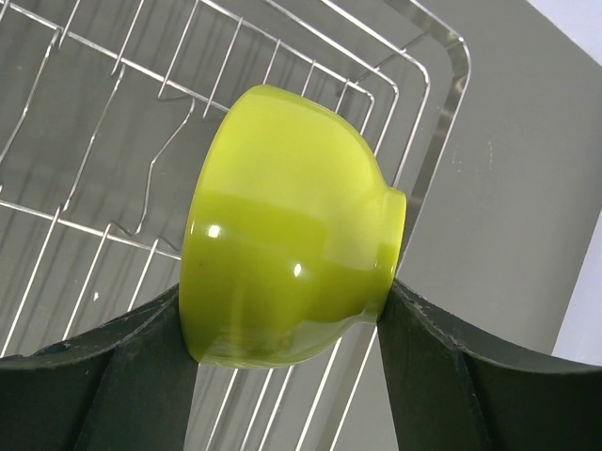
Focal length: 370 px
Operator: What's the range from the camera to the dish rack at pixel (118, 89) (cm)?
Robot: 25 cm.
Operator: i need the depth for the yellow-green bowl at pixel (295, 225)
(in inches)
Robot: 4 in.
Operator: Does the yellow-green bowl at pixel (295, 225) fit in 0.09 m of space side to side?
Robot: Yes.
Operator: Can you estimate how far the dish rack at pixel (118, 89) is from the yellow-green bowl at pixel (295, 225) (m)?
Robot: 0.22 m.
